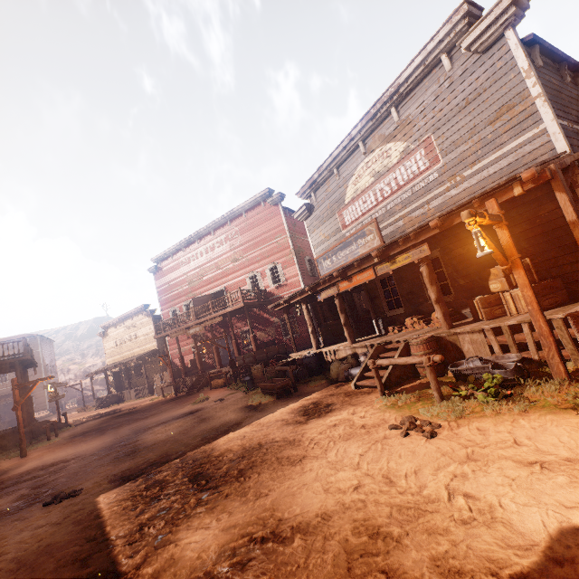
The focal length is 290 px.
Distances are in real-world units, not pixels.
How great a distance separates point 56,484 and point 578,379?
11.2m

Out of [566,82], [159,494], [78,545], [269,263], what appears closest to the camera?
[78,545]

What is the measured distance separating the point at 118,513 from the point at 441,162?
11.3 metres

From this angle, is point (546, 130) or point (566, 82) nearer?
point (546, 130)

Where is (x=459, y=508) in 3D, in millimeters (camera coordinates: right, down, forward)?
(1617, 2091, 2760)

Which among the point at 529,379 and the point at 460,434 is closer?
the point at 460,434

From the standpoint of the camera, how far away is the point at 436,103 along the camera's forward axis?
8672mm

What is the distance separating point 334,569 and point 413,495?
119 cm

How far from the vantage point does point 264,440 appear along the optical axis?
20.4 ft

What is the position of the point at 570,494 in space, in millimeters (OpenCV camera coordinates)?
(2483, 1811, 2559)

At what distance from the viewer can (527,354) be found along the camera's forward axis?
6.08 m

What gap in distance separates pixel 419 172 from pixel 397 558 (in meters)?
9.91

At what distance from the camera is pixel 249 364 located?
51.2 ft

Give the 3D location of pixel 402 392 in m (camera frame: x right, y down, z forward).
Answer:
(2.60, 2.37, 6.67)

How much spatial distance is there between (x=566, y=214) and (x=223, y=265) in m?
21.9

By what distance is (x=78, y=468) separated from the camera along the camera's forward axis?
320 inches

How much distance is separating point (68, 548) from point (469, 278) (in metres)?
10.4

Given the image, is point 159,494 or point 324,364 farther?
point 324,364

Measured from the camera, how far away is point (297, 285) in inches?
816

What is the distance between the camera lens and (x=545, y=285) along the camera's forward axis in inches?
255

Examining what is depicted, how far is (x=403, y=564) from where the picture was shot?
2338 millimetres

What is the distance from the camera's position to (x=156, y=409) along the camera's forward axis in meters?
16.3

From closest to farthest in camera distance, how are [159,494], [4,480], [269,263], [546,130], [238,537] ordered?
[238,537]
[159,494]
[546,130]
[4,480]
[269,263]
